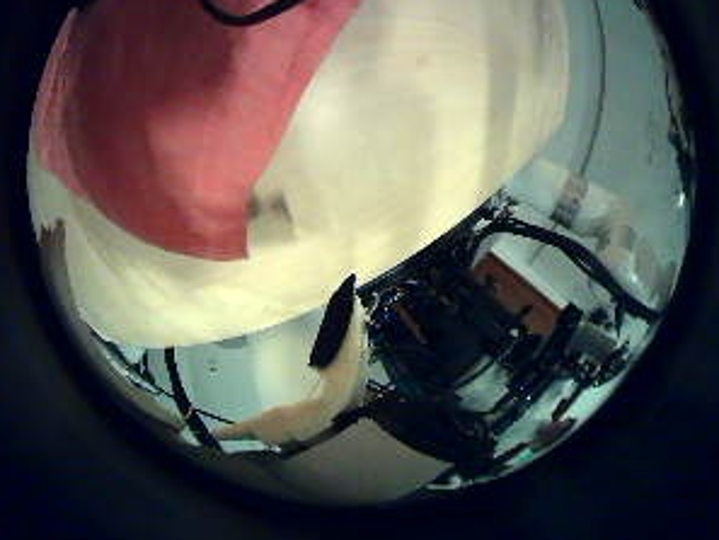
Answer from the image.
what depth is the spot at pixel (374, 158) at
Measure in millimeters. around 76 millimeters
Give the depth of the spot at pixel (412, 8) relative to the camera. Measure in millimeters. around 18 millimeters
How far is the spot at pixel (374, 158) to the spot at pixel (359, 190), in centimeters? around 1.8 centimeters
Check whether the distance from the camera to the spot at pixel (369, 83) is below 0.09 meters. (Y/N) Y
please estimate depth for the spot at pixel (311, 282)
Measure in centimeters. around 13.3 centimeters
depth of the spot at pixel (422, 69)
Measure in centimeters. around 4.5 centimeters
